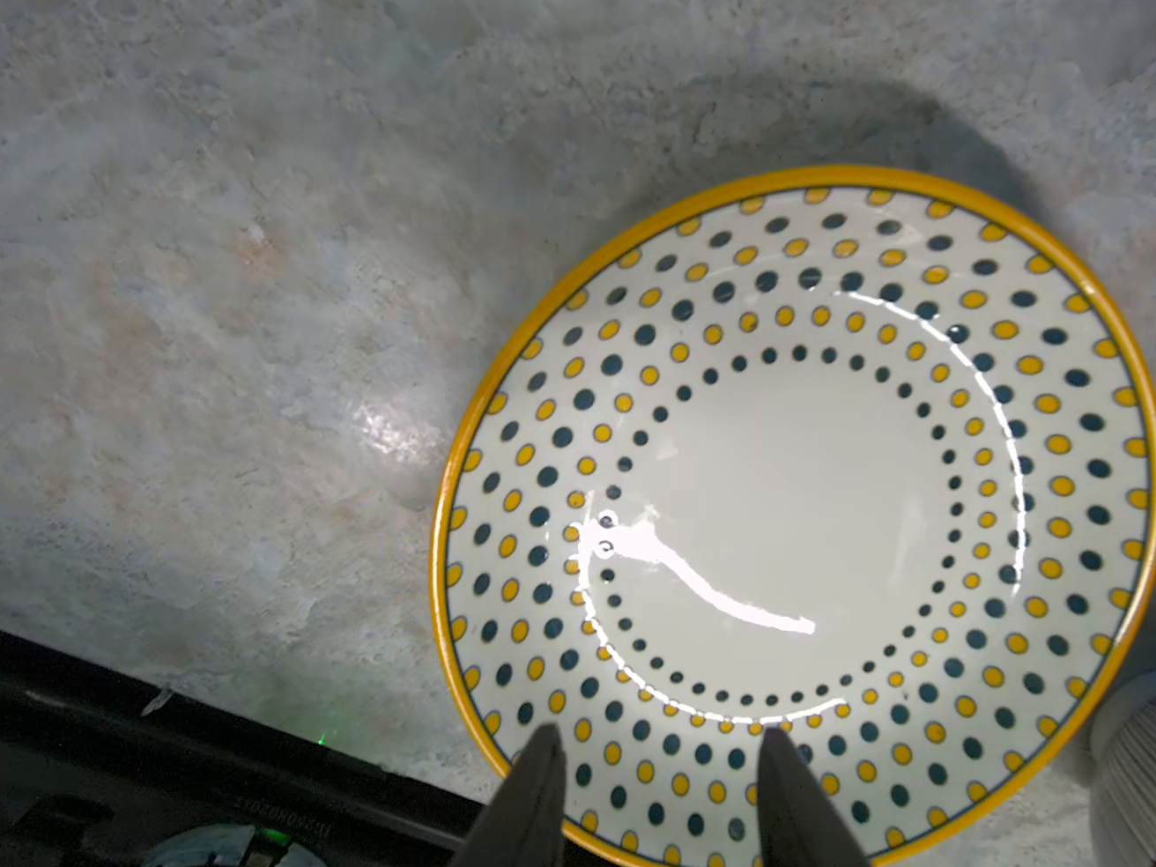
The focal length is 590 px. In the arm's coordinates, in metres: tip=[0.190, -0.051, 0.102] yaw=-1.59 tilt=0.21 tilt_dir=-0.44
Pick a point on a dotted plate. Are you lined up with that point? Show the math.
Dotted plate: at (803, 488)
Going straight down, the gripper lands at: (626, 504)
Error right in the picture ≈ 0.056 m
Error up in the picture ≈ 0.000 m
Picture right, in the arm's axes = (cos(yaw), sin(yaw)) = (cos(-1.59), sin(-1.59)) = (-0.019, -1.000)
Picture up, in the arm's axes = (-sin(yaw), cos(yaw)) = (1.000, -0.019)
Move = error right * picture right + error up * picture up = 0.056 * (-0.019, -1.000) + 0.000 * (1.000, -0.019) = (-0.001, -0.056) m
New position = tip + move = (0.190, -0.051) + (-0.001, -0.056) = (0.189, -0.107) m
Length of the move = sqrt((-0.001)^2 + (-0.056)^2) = 0.056 m
Lined up (within 0.02 m)? 0.056 >= 0.02, so no
